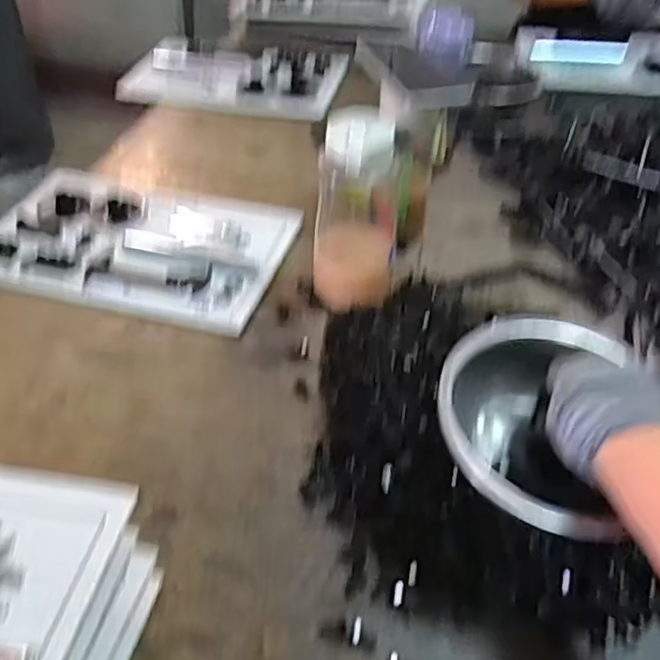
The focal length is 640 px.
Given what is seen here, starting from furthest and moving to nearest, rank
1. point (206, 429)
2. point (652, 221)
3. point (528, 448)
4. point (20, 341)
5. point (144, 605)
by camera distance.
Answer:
1. point (652, 221)
2. point (20, 341)
3. point (206, 429)
4. point (528, 448)
5. point (144, 605)

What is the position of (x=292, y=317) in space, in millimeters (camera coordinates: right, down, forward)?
(-43, -14, 719)

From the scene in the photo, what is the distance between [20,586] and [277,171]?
684 millimetres

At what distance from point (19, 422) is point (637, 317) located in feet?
2.14

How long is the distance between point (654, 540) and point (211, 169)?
79.4 cm

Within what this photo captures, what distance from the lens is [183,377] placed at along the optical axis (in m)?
0.65

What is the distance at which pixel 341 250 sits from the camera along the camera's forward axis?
0.71m

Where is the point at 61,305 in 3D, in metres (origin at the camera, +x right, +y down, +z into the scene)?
(-0.302, -0.028, 0.714)

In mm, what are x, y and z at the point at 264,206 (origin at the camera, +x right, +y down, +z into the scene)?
(-89, -168, 868)

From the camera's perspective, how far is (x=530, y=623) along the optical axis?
46.3 cm

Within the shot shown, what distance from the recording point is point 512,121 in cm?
103.7

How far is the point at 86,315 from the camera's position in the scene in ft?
2.30

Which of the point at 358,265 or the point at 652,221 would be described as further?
the point at 652,221

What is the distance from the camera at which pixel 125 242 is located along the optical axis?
2.605 ft

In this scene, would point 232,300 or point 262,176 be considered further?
point 262,176

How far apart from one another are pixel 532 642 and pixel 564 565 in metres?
0.06

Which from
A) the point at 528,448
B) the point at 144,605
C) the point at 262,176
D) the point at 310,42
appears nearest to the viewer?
the point at 144,605

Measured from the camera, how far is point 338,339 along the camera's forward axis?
673mm

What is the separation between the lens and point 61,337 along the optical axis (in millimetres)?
684

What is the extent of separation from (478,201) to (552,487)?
53.1cm

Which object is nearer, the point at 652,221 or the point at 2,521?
the point at 2,521

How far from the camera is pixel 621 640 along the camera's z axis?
0.46m

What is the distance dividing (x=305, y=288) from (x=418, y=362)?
8.16 inches
